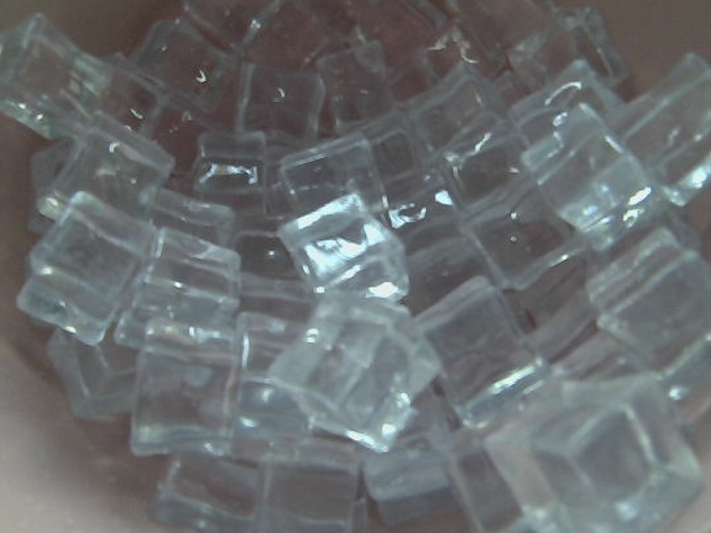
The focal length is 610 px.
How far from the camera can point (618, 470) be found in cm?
13.1

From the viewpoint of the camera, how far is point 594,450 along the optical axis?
13.2cm

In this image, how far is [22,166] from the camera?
0.674ft

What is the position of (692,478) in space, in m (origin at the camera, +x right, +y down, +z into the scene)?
(0.070, 0.044, 0.127)

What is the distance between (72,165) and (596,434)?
0.160m

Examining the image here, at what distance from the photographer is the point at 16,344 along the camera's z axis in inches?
7.37

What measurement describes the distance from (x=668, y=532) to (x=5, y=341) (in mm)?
183

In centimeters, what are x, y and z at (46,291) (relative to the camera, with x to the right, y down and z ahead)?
(-8.6, 0.7, 16.8)

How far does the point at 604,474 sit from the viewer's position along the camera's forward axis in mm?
131

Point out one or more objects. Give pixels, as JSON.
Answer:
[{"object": "ice", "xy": [348, 254]}]

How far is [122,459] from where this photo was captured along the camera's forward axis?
182 millimetres

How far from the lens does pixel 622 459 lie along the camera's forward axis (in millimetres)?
131

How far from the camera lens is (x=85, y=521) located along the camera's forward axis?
0.151m

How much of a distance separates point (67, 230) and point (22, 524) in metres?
0.076

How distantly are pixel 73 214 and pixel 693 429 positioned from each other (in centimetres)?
17.0
